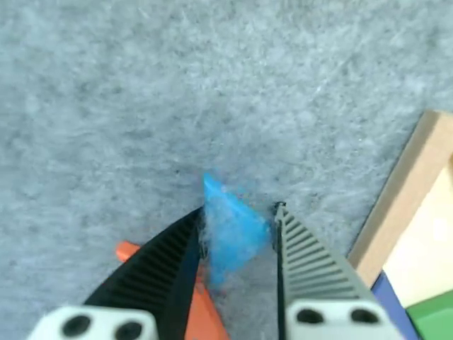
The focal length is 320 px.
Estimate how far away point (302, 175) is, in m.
0.119
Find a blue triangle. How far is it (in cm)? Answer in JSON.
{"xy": [236, 230], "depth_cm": 12.2}
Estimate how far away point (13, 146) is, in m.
0.117
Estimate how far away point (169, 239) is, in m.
0.108
